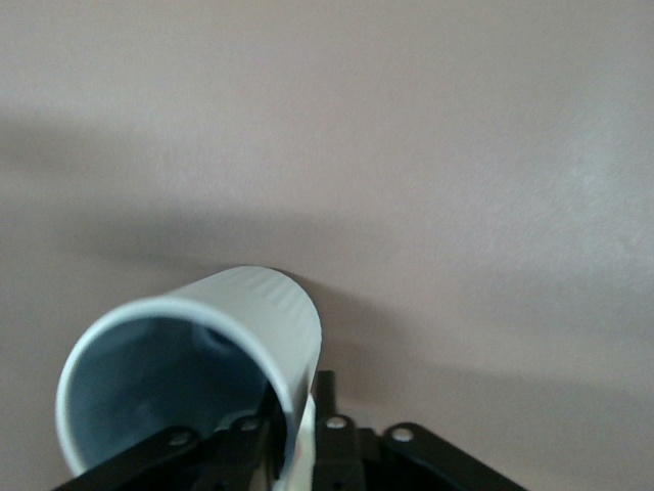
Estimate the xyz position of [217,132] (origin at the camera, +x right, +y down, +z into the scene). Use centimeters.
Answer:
(-6.2, -6.3, 21.8)

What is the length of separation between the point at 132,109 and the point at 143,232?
0.070 metres

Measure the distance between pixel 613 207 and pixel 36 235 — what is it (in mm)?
322

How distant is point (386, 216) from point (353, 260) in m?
0.030

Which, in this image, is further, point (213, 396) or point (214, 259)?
point (214, 259)

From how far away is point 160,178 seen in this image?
0.224m

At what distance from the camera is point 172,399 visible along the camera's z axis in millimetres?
179

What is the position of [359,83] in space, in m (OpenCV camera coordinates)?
(0.016, -0.086, 0.207)

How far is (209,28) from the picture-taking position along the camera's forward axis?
216 mm

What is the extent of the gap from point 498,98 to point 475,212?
0.058 meters

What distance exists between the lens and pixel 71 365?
0.136 m

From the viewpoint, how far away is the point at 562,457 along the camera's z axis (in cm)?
20.2

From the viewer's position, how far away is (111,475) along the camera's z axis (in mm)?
95

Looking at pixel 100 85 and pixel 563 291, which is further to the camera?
pixel 100 85

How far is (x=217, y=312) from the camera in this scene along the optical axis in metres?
0.135

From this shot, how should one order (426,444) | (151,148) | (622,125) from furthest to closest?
(151,148)
(622,125)
(426,444)

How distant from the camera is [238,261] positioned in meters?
0.220
